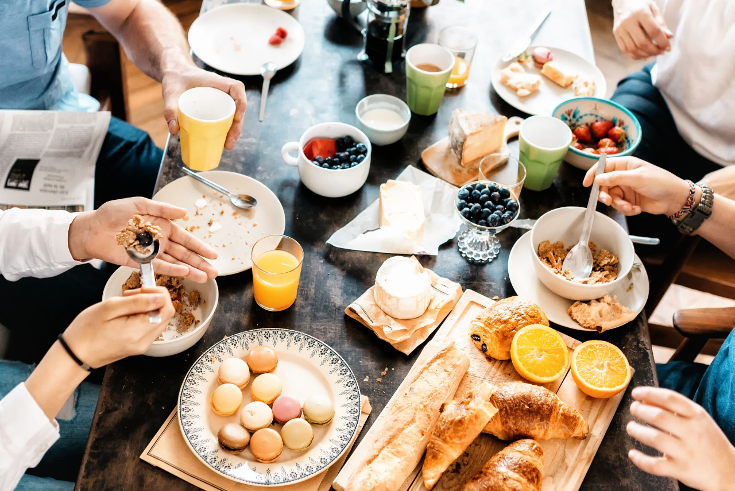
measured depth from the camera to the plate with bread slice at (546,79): 5.1 feet
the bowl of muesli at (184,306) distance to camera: 3.7 feet
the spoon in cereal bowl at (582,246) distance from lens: 4.0 feet
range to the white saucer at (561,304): 3.9 feet
